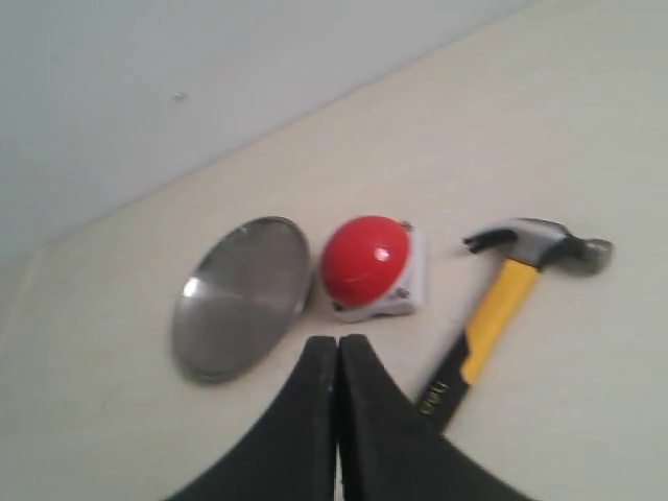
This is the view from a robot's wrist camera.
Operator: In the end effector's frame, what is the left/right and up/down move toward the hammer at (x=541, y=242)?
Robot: You'd move 0.164 meters right and 0.075 meters down.
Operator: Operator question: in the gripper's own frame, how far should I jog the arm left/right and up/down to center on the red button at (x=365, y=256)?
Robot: Move 0.031 meters right and 0.100 meters down.
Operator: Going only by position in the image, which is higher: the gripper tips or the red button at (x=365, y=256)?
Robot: In the image, the red button at (x=365, y=256) appears higher than the gripper tips.
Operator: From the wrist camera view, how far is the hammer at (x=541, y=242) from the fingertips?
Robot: That's about 0.325 meters.
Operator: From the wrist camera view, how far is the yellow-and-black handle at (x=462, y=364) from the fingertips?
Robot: That's about 0.298 meters.
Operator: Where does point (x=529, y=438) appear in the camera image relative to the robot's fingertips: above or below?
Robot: Point (x=529, y=438) appears below the robot's fingertips in the camera image.
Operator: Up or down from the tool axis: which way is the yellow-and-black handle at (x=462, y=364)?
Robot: You'd move down.
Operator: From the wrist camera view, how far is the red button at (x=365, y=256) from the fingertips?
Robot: That's about 0.321 meters.
